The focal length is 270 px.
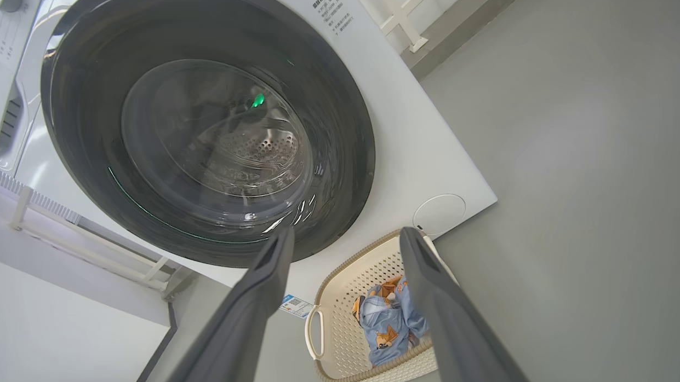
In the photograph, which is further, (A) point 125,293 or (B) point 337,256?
(A) point 125,293

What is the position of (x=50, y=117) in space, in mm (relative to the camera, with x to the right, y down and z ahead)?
(-394, -101, 341)

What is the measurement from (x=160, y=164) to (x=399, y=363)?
1.590ft

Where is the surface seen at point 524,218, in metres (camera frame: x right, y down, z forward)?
(0.332, 0.050, 0.477)

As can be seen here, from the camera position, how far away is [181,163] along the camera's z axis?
0.46 m

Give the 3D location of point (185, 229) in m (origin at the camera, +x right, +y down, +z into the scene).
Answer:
(-0.281, 0.070, 0.483)

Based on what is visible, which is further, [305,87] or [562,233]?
[562,233]

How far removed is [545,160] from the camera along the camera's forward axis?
20.05 inches

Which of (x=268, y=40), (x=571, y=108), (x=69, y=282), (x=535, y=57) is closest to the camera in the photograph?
(x=268, y=40)

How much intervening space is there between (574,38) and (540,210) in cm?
49.5

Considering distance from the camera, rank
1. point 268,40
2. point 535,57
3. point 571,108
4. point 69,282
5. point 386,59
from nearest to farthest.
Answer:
point 268,40, point 386,59, point 571,108, point 535,57, point 69,282

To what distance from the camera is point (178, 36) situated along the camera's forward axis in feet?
0.99

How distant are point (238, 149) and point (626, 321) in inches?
23.57

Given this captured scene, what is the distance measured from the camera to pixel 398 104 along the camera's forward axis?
0.39 meters

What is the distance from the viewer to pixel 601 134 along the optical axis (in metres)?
0.46

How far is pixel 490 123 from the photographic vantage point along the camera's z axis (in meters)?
0.67

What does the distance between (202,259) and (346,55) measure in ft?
1.45

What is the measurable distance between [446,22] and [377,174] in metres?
0.96

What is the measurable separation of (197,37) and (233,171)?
234 mm

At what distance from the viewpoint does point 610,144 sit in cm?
43.6

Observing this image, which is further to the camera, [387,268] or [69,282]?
[69,282]

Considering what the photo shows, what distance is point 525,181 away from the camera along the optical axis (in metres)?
0.51

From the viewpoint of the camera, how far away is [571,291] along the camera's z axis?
36.8cm
